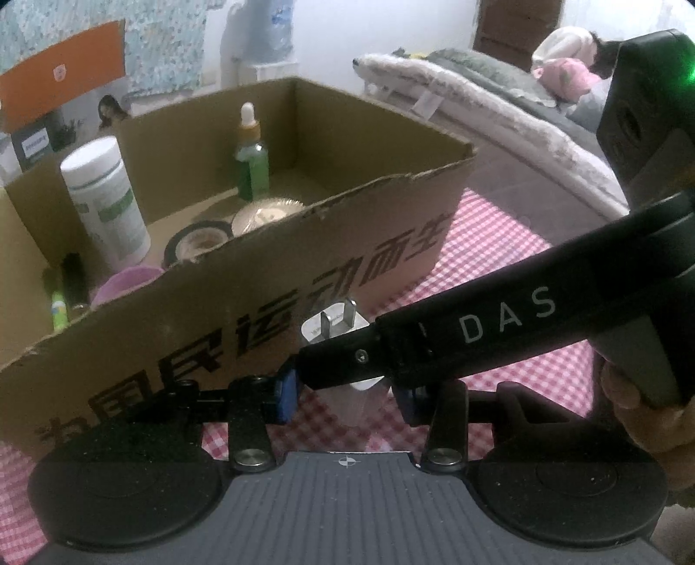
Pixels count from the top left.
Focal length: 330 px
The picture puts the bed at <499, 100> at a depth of 483 millimeters.
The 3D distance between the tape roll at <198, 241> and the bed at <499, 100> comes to 555 millimeters.
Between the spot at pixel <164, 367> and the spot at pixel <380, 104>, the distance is 224 millimeters.
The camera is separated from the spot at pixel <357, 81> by 1926 millimeters.
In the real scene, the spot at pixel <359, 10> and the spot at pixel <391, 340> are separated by 2275 millimeters, point to point.
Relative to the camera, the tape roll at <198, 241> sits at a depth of 252 millimeters.
